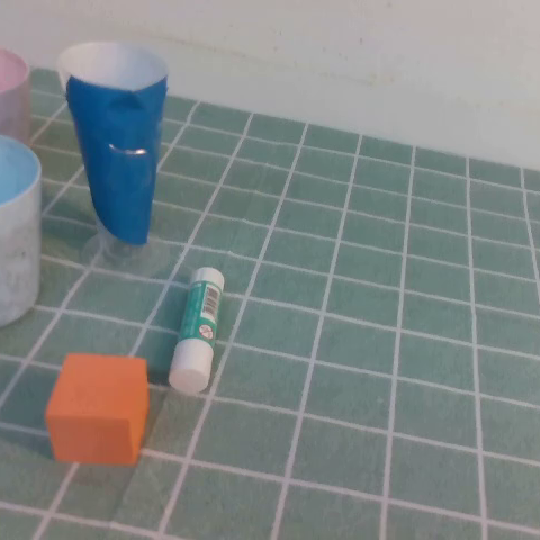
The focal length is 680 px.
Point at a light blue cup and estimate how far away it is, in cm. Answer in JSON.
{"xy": [14, 165], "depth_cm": 33.9}
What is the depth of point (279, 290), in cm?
40.8
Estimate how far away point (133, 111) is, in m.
0.324
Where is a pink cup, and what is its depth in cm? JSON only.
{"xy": [8, 72], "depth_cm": 40.6}
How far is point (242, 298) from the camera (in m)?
0.397
